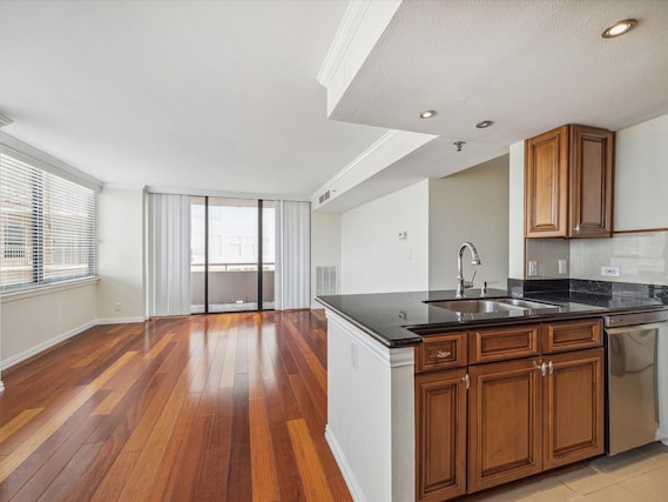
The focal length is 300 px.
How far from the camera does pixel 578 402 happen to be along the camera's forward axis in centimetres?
166

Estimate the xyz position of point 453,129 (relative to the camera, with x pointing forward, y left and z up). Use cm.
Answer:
(206, -82, 83)

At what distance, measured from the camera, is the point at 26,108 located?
97.9 inches

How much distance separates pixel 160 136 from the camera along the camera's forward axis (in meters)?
3.07

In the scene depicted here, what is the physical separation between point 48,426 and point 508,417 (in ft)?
9.90

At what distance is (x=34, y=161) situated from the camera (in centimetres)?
359

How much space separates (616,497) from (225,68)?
3216 mm

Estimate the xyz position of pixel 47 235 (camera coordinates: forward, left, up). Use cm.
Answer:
(392, 369, 20)

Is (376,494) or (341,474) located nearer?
(376,494)

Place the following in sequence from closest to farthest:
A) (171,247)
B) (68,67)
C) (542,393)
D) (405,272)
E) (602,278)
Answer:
1. (542,393)
2. (68,67)
3. (602,278)
4. (405,272)
5. (171,247)

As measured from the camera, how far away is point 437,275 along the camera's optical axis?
139 inches

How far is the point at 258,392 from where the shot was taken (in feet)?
8.92

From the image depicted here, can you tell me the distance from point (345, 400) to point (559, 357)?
118 cm

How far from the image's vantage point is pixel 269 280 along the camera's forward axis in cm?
648

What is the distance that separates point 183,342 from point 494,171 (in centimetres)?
469

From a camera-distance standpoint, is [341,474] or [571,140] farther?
[571,140]

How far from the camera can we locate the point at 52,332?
4021mm

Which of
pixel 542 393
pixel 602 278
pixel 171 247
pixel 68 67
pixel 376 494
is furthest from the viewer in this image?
pixel 171 247

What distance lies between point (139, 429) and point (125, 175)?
12.9 feet

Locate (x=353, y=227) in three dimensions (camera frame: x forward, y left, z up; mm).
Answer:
(6009, -401, 469)

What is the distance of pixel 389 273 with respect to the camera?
4.53 metres

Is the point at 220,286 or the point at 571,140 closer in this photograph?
the point at 571,140

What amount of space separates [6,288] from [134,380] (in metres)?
1.78
